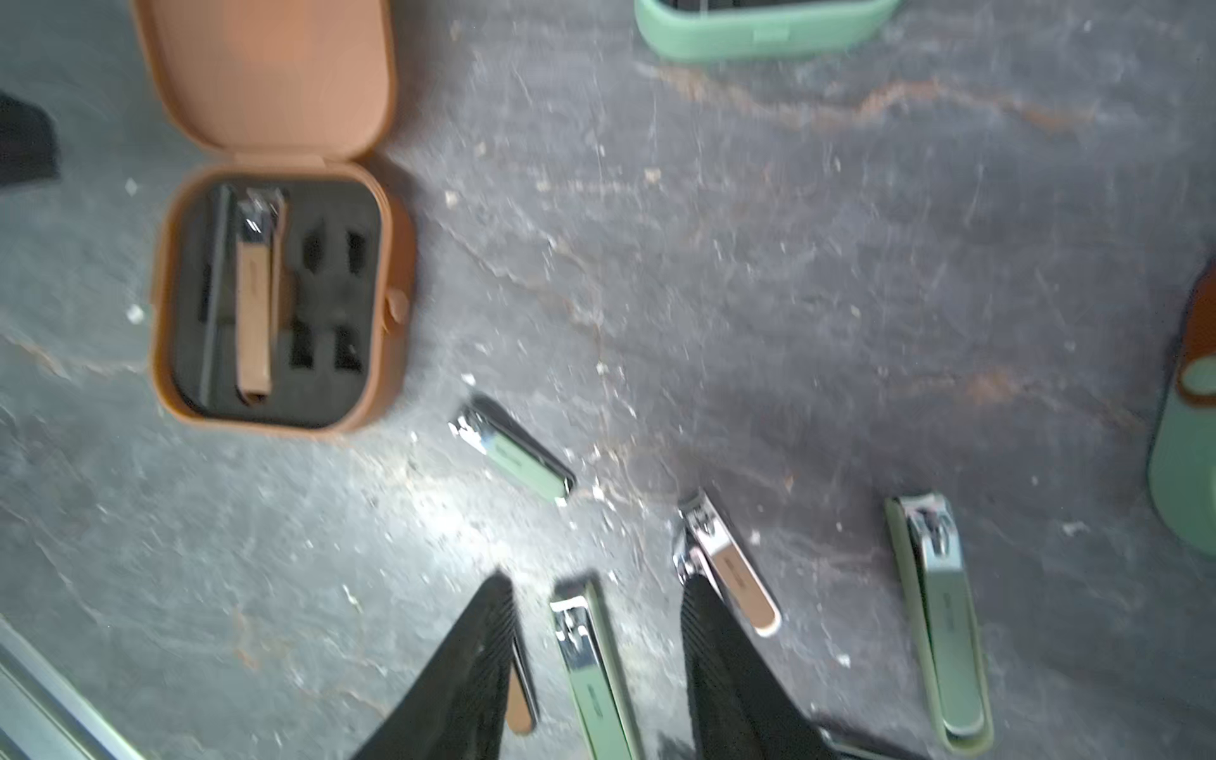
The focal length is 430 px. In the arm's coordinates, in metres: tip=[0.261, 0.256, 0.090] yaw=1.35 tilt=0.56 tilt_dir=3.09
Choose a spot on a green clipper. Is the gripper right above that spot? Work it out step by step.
Green clipper: at (591, 671)
Spot straight below the gripper: (621, 520)
Error right in the picture: about -0.011 m
Error up in the picture: about -0.050 m
Picture right, in the arm's axes = (cos(yaw), sin(yaw)) = (cos(1.35), sin(1.35)) = (0.219, 0.976)
Picture up, in the arm's axes = (-sin(yaw), cos(yaw)) = (-0.976, 0.219)
Move = error right * picture right + error up * picture up = -0.011 * (0.219, 0.976) + (-0.050) * (-0.976, 0.219) = (0.046, -0.022) m
New position = tip + move = (0.261, 0.256) + (0.046, -0.022) = (0.307, 0.234) m
Distance to move = sqrt(0.046^2 + (-0.022)^2) = 0.051 m
Lined up (within 0.02 m)? 0.051 >= 0.02, so no
